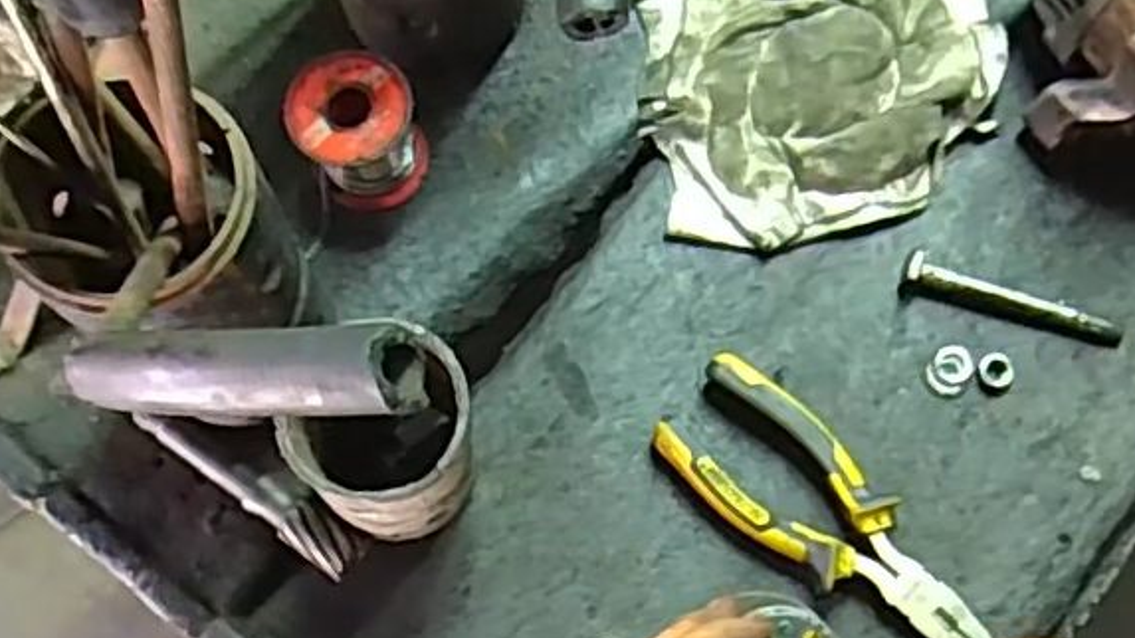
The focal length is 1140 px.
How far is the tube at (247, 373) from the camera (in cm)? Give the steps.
Endpoints: (65, 382), (424, 369)
Actual span ≈ 7.3 cm
Apparent span = √((424 - 65)² + (382 - 369)²) = 359 px
Distance from the camera = focal length × actual span / apparent span = 1140 × 7.3 / 359 = 23.2 cm
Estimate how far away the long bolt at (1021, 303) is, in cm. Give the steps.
Endpoints: (900, 273), (1119, 329)
Actual span ≈ 10.3 cm
Apparent span = √((1119 - 900)² + (329 - 273)²) = 226 px
Distance from the camera = focal length × actual span / apparent span = 1140 × 10.3 / 226 = 52.0 cm
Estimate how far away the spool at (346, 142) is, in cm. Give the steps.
Endpoints: (355, 51), (355, 210)
Actual span ≈ 7.2 cm
Apparent span = 210 - 51 = 159 px
Distance from the camera = focal length × actual span / apparent span = 1140 × 7.2 / 159 = 51.6 cm
